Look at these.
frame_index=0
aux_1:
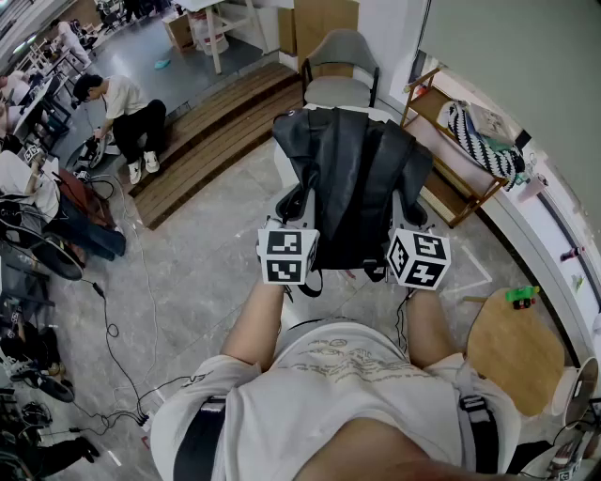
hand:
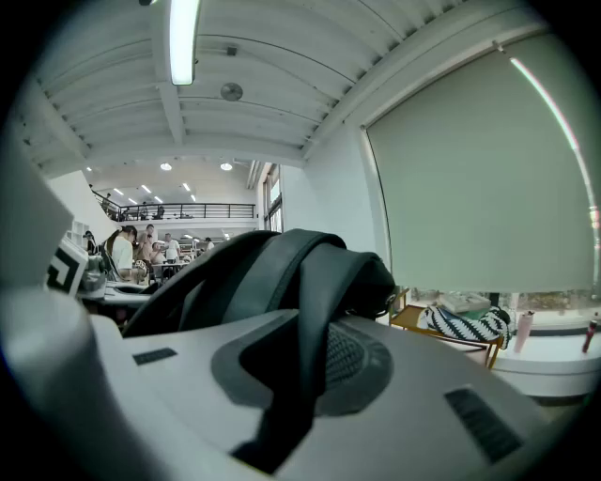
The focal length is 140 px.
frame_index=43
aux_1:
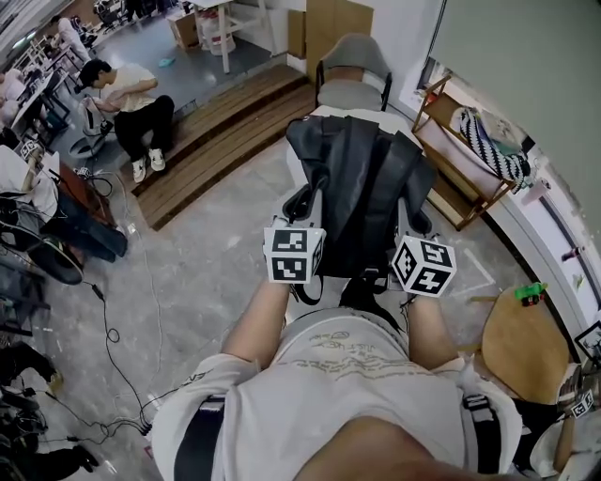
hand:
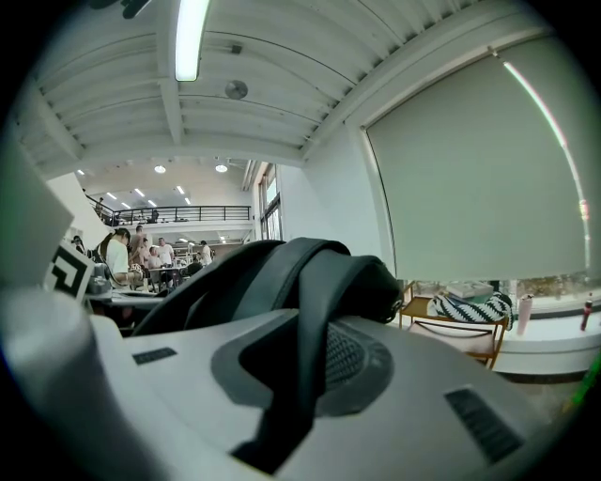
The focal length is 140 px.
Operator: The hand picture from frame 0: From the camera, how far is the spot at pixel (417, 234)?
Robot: 1.02 m.
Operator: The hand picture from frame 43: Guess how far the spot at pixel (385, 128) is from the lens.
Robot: 1.20 m.
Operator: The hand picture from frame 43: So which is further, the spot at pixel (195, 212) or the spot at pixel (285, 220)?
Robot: The spot at pixel (195, 212).
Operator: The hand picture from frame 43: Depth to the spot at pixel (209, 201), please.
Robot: 5.57 m.
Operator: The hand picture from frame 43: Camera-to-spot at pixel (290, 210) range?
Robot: 2.91 m.
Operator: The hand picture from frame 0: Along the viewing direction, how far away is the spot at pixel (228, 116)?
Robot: 1.34 m.
